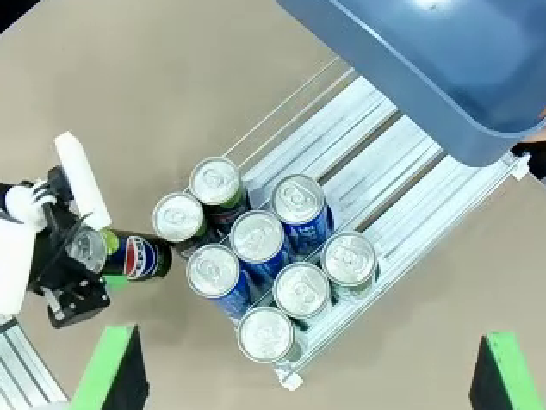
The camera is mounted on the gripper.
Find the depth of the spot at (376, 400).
25.9 inches

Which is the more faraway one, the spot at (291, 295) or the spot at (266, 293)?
the spot at (266, 293)

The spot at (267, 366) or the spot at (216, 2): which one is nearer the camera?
the spot at (267, 366)

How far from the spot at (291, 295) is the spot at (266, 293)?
3.6 inches

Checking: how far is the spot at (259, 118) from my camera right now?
30.5 inches

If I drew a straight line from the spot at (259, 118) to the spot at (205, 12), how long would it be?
7.3 inches

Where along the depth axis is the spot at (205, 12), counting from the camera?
32.9 inches

